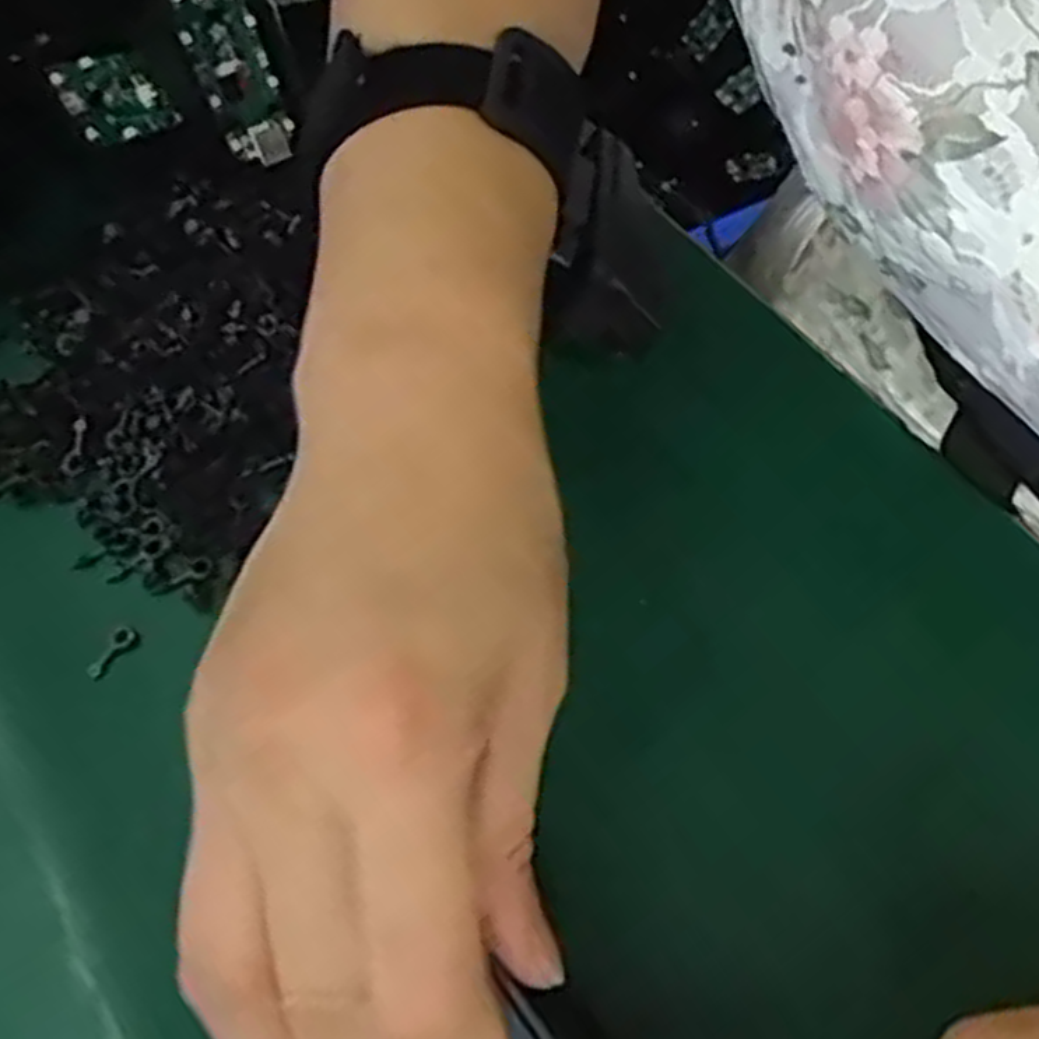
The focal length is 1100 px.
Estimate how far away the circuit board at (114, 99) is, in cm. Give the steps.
Edges: (47, 69), (182, 121)
Physical size ≈ 5.1 cm
Size in pixels = √((182 − 47)² + (121 − 69)²) = 145 px
Distance = focal length × physical size ÷ size in pixels = 1100 × 5.1 ÷ 145 = 38.7 cm
